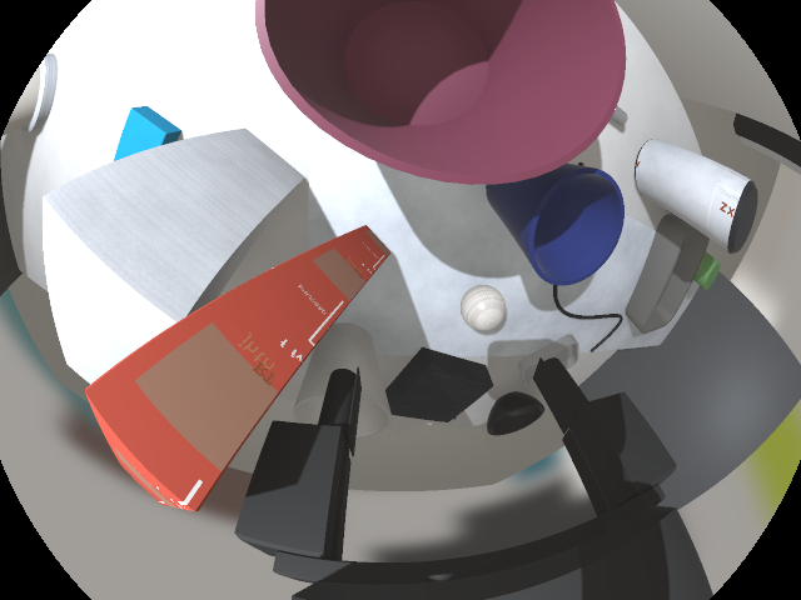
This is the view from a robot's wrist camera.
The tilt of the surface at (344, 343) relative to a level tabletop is 82°.
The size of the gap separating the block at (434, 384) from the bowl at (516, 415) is 2.5 inches.
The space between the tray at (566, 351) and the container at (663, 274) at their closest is 3.8 inches.
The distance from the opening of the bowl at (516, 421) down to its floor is 1.4 inches.
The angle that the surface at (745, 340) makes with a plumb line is 0°.
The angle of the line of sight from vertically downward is 38°.
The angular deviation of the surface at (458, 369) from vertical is 0°.
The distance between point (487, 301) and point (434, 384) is 4.3 inches.
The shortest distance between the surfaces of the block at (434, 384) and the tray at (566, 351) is 1.9 inches.
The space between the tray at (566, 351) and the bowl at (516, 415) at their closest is 0.6 inches.
